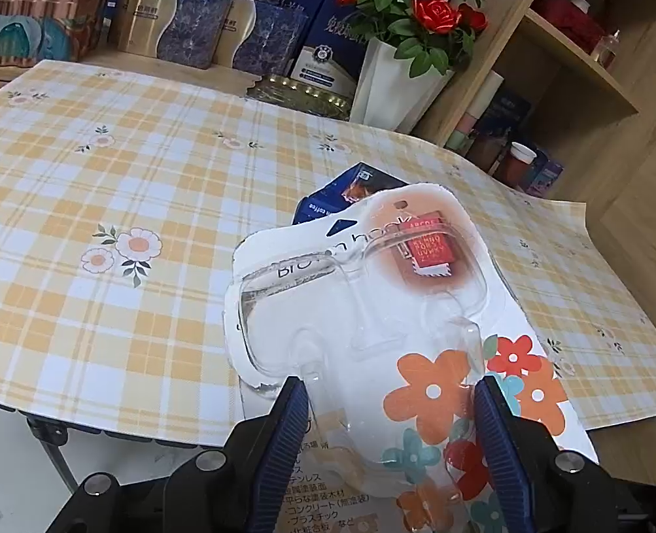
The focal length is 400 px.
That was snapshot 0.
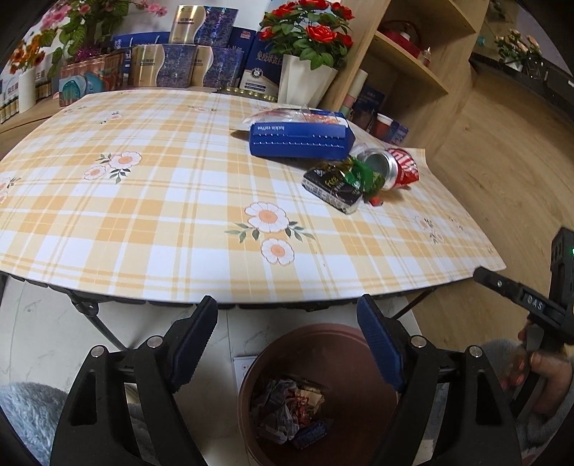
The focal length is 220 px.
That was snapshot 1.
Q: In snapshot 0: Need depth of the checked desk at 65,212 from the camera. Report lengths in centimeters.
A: 29.3cm
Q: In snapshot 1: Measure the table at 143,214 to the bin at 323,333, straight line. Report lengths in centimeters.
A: 28.6cm
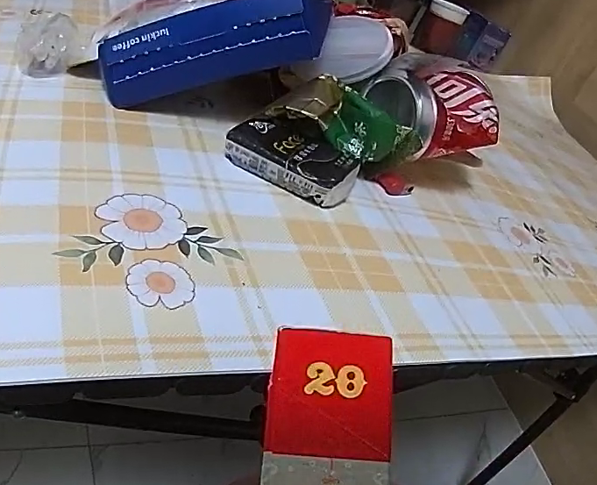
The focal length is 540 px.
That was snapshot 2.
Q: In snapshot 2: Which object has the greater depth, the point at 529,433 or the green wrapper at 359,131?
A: the point at 529,433
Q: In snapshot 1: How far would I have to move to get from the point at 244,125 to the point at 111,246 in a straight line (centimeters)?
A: 24.9cm
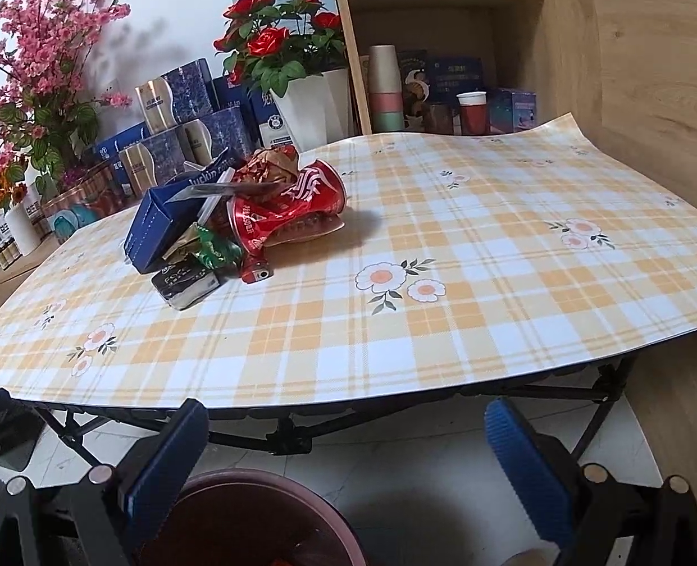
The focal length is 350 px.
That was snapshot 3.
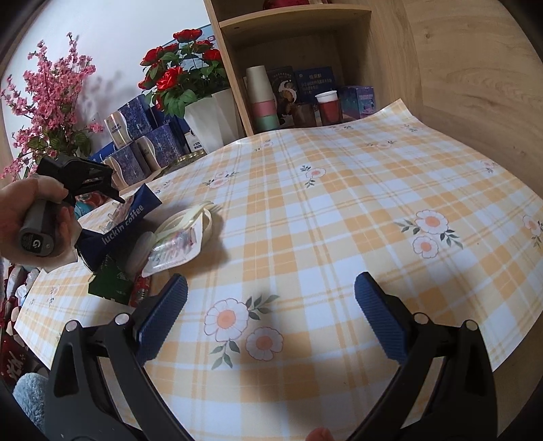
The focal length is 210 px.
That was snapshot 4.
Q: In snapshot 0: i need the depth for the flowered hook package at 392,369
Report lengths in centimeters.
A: 11.9cm
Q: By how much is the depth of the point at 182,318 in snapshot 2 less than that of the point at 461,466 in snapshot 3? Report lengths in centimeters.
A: 38.4cm
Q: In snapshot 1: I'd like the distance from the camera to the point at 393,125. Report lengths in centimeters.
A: 78.1cm
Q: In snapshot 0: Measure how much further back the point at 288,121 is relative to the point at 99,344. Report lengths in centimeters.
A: 37.1cm
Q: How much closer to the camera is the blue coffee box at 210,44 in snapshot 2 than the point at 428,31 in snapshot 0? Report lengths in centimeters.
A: 25.5cm
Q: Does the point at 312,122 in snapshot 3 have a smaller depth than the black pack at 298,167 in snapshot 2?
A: nope
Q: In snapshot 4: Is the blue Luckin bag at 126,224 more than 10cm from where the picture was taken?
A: yep
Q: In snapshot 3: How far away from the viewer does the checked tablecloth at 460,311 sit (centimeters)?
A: 21.6cm
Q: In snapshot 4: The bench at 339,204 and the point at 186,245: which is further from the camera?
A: the bench at 339,204
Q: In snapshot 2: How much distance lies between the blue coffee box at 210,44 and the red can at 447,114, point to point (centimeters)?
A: 14.2cm
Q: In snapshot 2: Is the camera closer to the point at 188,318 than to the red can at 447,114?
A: yep
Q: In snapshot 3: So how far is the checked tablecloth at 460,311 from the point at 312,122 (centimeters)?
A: 57.6cm
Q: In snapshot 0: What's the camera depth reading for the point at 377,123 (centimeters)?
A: 74.0cm
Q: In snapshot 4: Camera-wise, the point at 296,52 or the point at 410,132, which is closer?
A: the point at 410,132
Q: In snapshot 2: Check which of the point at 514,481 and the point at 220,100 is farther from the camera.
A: the point at 514,481
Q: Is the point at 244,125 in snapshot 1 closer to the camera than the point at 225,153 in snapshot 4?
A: yep
